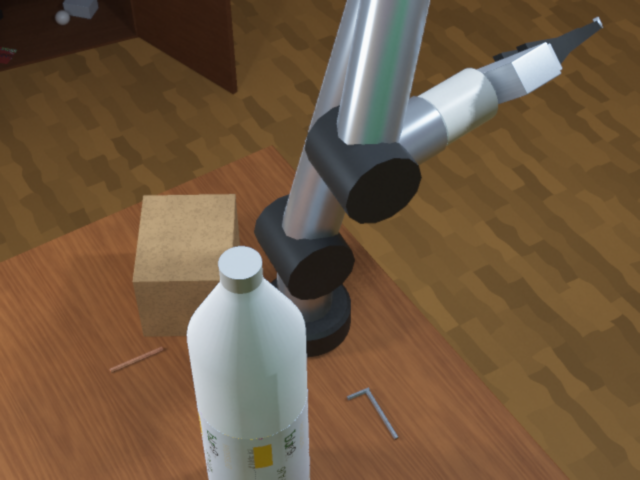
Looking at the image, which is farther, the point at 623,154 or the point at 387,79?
the point at 623,154

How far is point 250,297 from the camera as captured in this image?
2.608 feet

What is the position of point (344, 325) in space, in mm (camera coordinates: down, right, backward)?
(83, 24, -1110)

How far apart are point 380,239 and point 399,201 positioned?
1.39m

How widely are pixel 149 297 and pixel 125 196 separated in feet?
4.38

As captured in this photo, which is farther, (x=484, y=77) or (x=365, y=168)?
(x=484, y=77)

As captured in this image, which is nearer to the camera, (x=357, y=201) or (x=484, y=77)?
(x=357, y=201)

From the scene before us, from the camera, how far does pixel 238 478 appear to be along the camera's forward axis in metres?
0.92

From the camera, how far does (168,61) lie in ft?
8.84

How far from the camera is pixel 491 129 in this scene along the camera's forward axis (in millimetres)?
2525

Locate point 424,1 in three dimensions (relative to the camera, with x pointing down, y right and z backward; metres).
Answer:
(-0.179, 0.079, -0.856)

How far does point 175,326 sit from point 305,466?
23.5cm

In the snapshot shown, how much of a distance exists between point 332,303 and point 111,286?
0.778ft

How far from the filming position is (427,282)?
87.77 inches

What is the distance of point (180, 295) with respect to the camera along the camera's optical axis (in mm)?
1089

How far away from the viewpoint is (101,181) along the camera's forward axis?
2425mm

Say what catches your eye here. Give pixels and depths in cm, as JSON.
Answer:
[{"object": "bottle", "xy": [250, 376], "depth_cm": 81.7}]

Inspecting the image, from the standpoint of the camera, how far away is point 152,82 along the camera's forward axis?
8.669 ft
